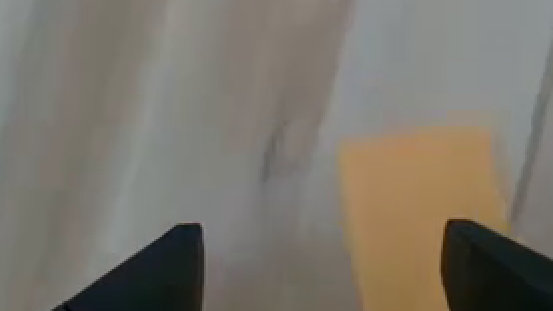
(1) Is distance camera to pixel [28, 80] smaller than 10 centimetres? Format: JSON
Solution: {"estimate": false}
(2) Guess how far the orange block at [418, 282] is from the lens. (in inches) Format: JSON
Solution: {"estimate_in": 5.6}
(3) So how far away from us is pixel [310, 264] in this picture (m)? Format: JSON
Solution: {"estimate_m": 0.146}
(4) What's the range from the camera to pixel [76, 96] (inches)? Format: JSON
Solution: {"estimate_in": 6.3}
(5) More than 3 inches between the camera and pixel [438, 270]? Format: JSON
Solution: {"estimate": true}
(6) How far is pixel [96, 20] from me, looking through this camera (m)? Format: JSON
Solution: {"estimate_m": 0.163}
